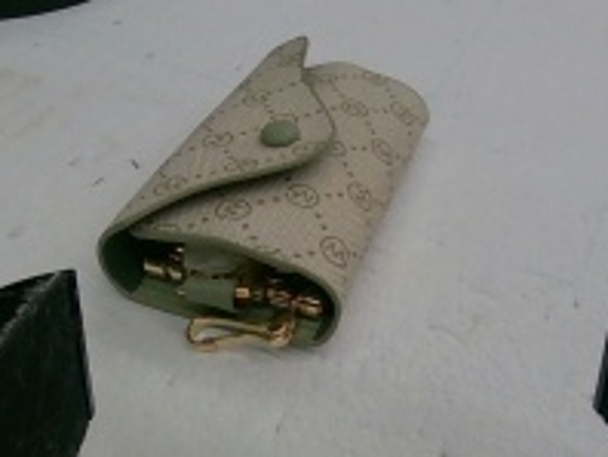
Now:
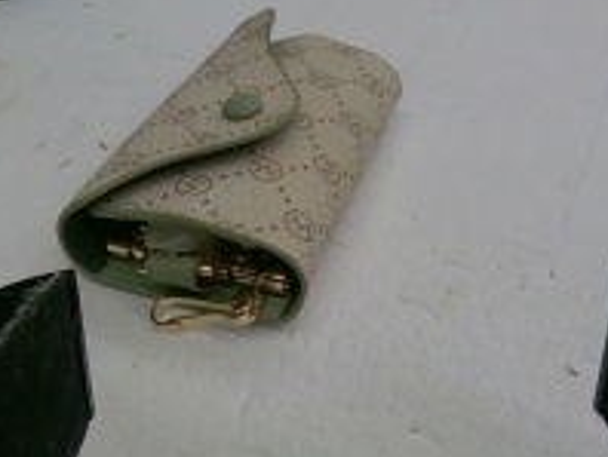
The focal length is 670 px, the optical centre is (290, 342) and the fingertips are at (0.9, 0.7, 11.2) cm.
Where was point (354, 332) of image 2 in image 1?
[384, 357]
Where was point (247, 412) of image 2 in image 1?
[280, 433]
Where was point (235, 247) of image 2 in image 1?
[272, 271]
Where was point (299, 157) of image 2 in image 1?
[334, 185]
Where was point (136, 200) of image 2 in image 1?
[176, 223]
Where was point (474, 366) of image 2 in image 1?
[501, 393]
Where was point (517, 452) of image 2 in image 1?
out of view
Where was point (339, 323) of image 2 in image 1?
[369, 347]
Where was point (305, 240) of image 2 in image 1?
[340, 267]
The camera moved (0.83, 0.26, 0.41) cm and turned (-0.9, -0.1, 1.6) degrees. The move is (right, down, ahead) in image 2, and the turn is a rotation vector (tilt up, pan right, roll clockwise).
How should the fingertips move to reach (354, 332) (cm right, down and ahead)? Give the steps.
In image 1: (384, 357)
Lens distortion: small
Corrected for the turn = (384, 357) rotated by (0.9, 0.1, -1.6) degrees = (385, 344)
Disparity in x = 385 − 354 = 31 px
Pixels from centre = 385 − 290 = 95 px
Depth = (focal length × move right − pixels from centre × move ahead) / disparity = (670 × 0.83 − 95 × 0.41) / 31 = (556.1 − 38.95) / 31 = 517.15 / 31 = 16.7 cm
Right of the camera = (x − centre x) × depth / focal length = (354 − 290) × 16.7 / 670 = 1.6 cm
Down from the camera = (y − centre y) × depth / focal length = (332 − 342) × 16.7 / 670 = -0.2 cm
Offset = (right, down, depth) − fingertips = (1.6, -0.2, 16.7) − (0.9, 0.7, 11.2) = (0.7, -0.9, 5.5) cm
Would the fingertips close on that exact spot? no
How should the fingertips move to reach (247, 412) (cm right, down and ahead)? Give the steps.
In image 1: (280, 433)
Lens distortion: small
Corrected for the turn = (280, 433) rotated by (0.9, 0.1, -1.6) degrees = (284, 423)
Disparity in x = 284 − 247 = 37 px
Pixels from centre = 284 − 290 = -6 px
Depth = (focal length × move right − pixels from centre × move ahead) / disparity = (670 × 0.83 − (-6) × 0.41) / 37 = (556.1 − (-2.46)) / 37 = 558.56 / 37 = 15.1 cm
Right of the camera = (x − centre x) × depth / focal length = (247 − 290) × 15.1 / 670 = -1.0 cm
Down from the camera = (y − centre y) × depth / focal length = (412 − 342) × 15.1 / 670 = 1.6 cm
Offset = (right, down, depth) − fingertips = (-1.0, 1.6, 15.1) − (0.9, 0.7, 11.2) = (-1.9, 0.9, 3.9) cm
Would the fingertips close on that exact spot? no
